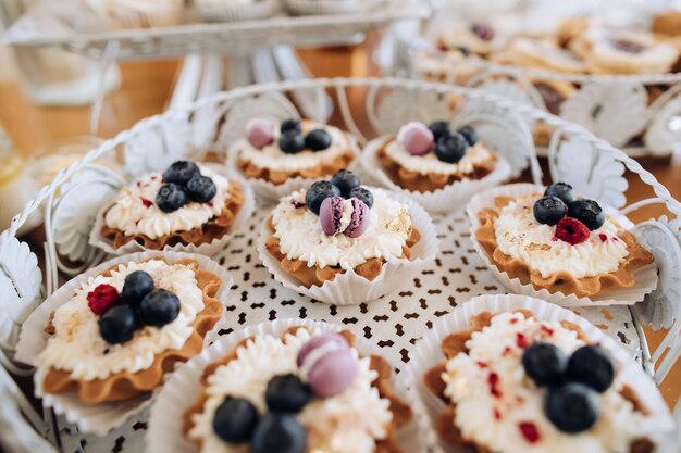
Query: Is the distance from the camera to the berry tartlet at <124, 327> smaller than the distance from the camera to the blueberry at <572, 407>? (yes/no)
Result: No.
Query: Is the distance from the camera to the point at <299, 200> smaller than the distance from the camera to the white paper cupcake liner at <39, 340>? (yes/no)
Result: No.
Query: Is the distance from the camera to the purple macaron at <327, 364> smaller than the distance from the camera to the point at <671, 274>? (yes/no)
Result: Yes.
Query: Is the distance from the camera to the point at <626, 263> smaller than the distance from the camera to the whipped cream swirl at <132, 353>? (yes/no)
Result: No.
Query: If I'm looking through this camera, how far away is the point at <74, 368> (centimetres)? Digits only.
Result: 20.7
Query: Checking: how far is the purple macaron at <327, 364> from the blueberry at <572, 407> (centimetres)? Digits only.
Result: 7.1
